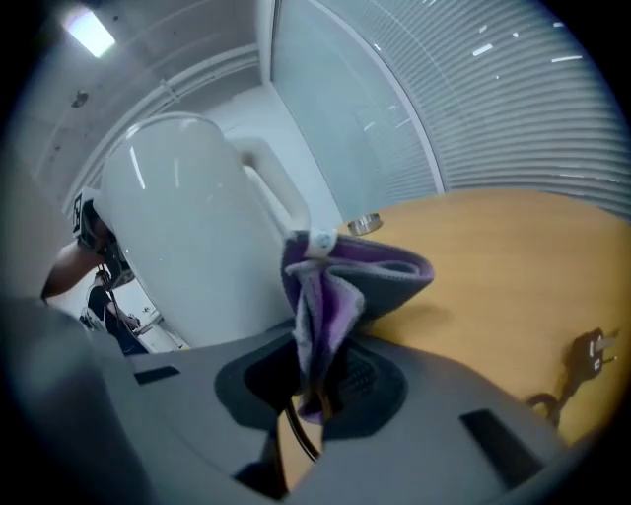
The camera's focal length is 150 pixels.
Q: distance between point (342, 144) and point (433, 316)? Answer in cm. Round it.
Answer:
Best guess: 109 cm.
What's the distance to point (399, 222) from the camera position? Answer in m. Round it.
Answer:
Somewhere near 0.40 m.
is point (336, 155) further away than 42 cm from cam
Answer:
Yes
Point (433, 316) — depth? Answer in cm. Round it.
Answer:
Maybe 13 cm.
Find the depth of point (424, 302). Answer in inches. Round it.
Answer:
It's 6 in away.
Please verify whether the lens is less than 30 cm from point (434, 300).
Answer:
Yes
